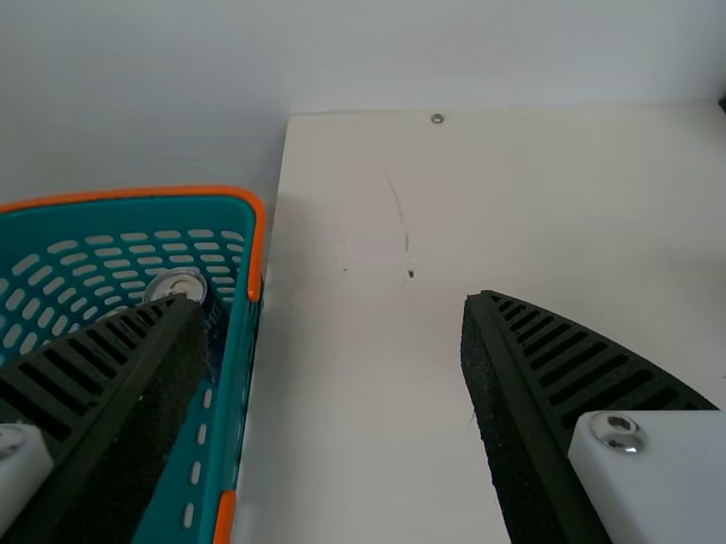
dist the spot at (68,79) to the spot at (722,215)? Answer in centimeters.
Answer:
68.0 centimetres
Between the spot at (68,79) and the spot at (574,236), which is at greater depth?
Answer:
The spot at (68,79)
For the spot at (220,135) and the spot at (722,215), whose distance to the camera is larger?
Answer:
The spot at (220,135)
